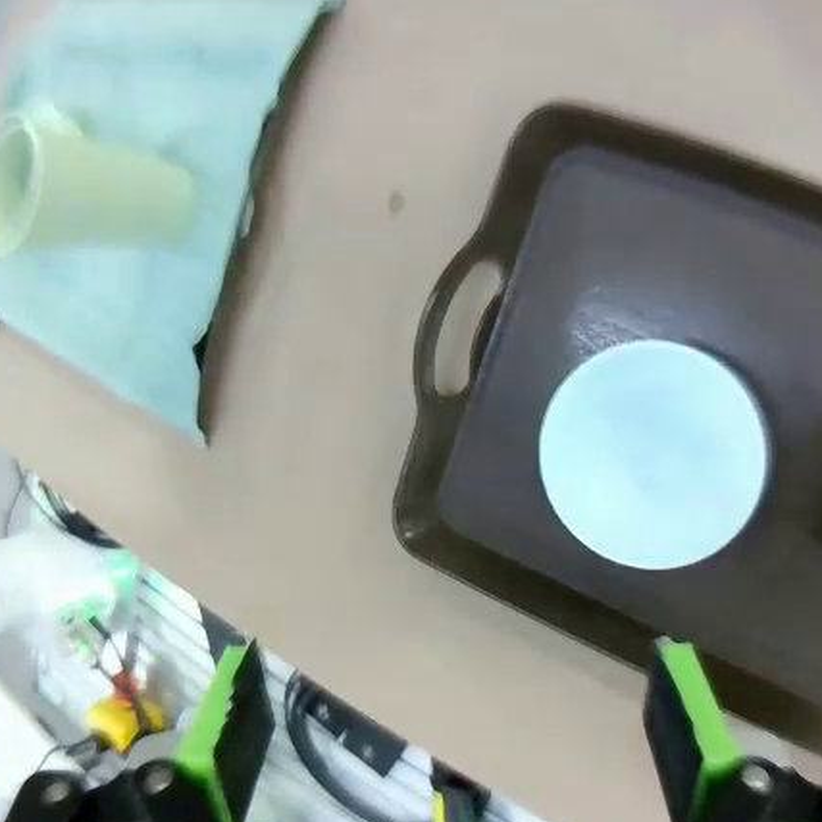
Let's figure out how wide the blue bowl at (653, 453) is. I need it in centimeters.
11.5 centimetres
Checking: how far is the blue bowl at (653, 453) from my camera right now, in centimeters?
33.2 centimetres
